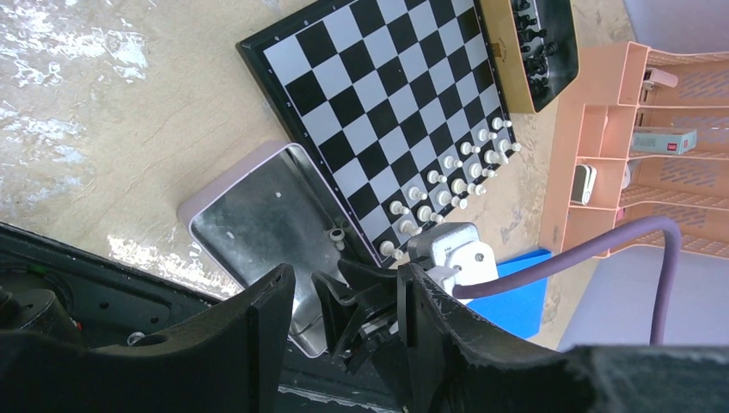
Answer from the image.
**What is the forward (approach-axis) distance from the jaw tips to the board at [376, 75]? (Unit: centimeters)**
27.1 cm

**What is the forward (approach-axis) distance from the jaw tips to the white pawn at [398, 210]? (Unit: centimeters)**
20.1 cm

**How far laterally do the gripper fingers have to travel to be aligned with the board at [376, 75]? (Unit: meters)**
right: 0.014 m

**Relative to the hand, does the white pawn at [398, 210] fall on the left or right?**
right

